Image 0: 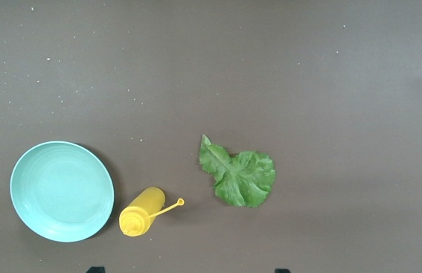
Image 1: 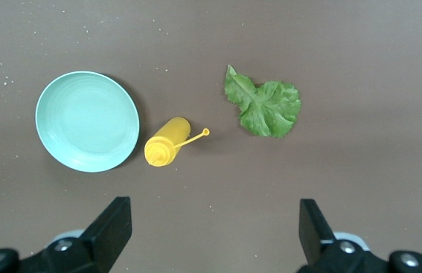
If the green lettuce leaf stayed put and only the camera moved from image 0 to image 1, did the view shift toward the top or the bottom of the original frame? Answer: the bottom
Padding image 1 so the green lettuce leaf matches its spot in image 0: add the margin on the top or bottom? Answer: top
